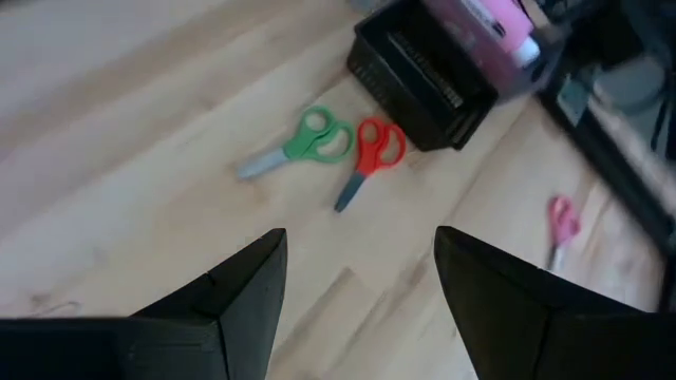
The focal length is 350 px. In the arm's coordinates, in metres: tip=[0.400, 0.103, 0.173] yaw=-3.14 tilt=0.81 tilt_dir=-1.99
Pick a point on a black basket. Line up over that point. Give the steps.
Black basket: pixel (409, 63)
Going straight down, the gripper lands at: (254, 287)
Gap right in the image ≈ 0.155 m
Gap up in the image ≈ 0.260 m
Image right, in the arm's axes = (cos(yaw), sin(yaw)) = (cos(-3.14), sin(-3.14)) = (-1.000, -0.002)
Image up, in the arm's axes = (-sin(yaw), cos(yaw)) = (0.002, -1.000)
Move = gap right × image right + gap up × image up = 0.155 × (-1.000, -0.002) + 0.260 × (0.002, -1.000) = (-0.154, -0.260) m
New position = tip + move = (0.400, 0.103) + (-0.154, -0.260) = (0.246, -0.157) m
Length of the move = √((-0.154)² + (-0.260)²) = 0.302 m
Lined up to begin with (within 0.02 m)? 0.302 ≥ 0.02, so no
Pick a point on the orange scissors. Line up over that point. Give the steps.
Orange scissors: pixel (372, 148)
Going straight down, the gripper lands at: (254, 287)
Gap right in the image ≈ 0.102 m
Gap up in the image ≈ 0.137 m
Image right, in the arm's axes = (cos(yaw), sin(yaw)) = (cos(-3.14), sin(-3.14)) = (-1.000, -0.002)
Image up, in the arm's axes = (-sin(yaw), cos(yaw)) = (0.002, -1.000)
Move = gap right × image right + gap up × image up = 0.102 × (-1.000, -0.002) + 0.137 × (0.002, -1.000) = (-0.102, -0.137) m
New position = tip + move = (0.400, 0.103) + (-0.102, -0.137) = (0.298, -0.034) m
Length of the move = √((-0.102)² + (-0.137)²) = 0.171 m
Lined up to begin with (within 0.02 m)? 0.171 ≥ 0.02, so no
